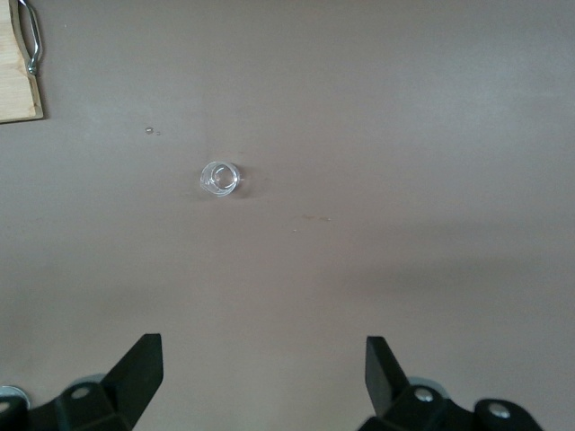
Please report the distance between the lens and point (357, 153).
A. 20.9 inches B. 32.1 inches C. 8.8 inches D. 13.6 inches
A. 20.9 inches
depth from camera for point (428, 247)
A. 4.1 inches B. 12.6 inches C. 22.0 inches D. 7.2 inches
C. 22.0 inches
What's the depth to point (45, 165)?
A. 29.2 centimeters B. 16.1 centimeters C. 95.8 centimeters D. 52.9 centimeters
D. 52.9 centimeters
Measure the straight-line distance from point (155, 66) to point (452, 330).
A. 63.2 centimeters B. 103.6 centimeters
A. 63.2 centimeters
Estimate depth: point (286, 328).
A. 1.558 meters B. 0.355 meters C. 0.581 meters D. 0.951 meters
C. 0.581 meters
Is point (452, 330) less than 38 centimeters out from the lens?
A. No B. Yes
A. No
